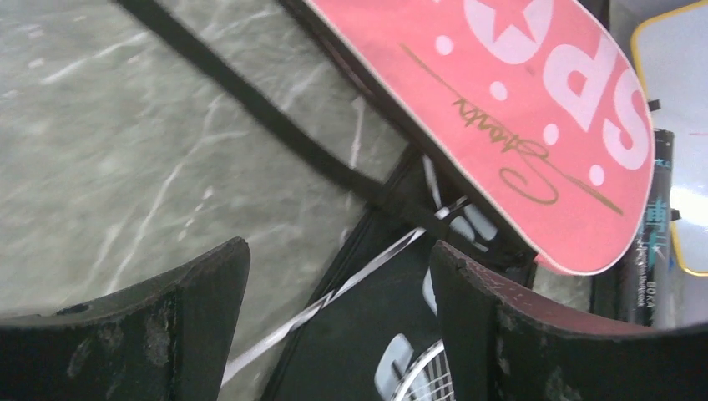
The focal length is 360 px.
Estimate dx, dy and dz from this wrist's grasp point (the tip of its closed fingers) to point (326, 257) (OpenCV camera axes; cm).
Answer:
(-1.3, 2.3, 11.7)

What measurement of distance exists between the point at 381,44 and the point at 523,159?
0.503 feet

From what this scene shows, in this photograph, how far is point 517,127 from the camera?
30.7cm

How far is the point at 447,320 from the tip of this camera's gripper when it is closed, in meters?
0.05

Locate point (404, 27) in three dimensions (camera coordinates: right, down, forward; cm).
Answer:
(3.9, -13.3, 27.2)

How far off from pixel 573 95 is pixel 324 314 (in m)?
0.30

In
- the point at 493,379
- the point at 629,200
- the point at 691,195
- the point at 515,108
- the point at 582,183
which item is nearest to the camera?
the point at 493,379

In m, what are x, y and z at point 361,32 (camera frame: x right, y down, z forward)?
(0.006, -0.123, 0.259)

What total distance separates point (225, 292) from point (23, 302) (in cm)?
14.3

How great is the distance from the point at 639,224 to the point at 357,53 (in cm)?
33.8

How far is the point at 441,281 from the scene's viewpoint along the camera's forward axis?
0.417 ft

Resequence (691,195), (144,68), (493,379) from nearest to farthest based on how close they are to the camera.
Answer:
(493,379)
(144,68)
(691,195)

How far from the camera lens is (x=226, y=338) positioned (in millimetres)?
122

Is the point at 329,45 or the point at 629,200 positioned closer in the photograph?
the point at 329,45

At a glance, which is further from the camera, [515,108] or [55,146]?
[515,108]

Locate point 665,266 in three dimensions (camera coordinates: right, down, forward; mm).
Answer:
(340, 70, 387)

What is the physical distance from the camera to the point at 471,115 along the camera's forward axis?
29.0 cm

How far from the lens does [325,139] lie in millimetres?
272

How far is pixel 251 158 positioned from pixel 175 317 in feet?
0.56

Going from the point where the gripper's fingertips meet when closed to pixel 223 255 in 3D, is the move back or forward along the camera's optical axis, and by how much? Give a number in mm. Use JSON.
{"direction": "back", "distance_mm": 29}

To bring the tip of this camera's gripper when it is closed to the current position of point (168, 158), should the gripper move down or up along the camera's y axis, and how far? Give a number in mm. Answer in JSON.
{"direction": "up", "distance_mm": 45}

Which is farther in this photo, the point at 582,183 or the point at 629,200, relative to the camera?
the point at 629,200

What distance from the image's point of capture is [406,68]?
0.27 m

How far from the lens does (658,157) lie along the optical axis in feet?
1.32

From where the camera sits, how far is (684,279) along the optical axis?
57.9 cm

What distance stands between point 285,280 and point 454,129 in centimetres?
17.1

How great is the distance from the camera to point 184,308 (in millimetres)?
91
